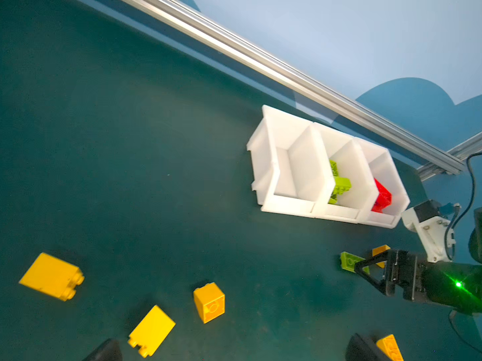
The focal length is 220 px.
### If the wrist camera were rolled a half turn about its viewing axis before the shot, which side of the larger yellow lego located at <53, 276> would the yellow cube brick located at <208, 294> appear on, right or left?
Left

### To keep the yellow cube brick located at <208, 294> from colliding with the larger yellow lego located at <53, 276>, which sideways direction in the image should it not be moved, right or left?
Left

